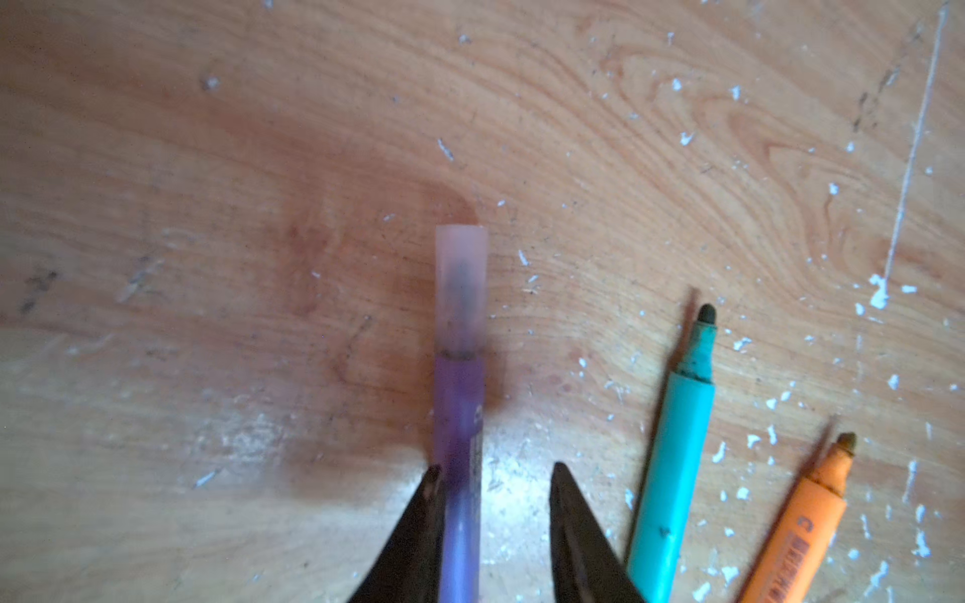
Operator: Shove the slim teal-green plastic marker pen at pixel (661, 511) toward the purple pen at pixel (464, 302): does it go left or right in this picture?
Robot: left
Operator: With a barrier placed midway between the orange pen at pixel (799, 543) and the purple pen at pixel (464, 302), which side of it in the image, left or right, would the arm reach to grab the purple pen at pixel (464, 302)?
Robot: left
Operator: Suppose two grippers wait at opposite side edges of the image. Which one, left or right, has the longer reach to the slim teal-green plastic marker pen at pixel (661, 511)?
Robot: left
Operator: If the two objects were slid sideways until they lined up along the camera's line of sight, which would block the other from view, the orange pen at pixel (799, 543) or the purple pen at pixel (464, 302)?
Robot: the purple pen
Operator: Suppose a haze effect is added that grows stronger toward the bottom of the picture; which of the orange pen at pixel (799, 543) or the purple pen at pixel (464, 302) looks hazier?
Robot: the orange pen
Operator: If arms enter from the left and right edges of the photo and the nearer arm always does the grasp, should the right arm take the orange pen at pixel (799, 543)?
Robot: yes
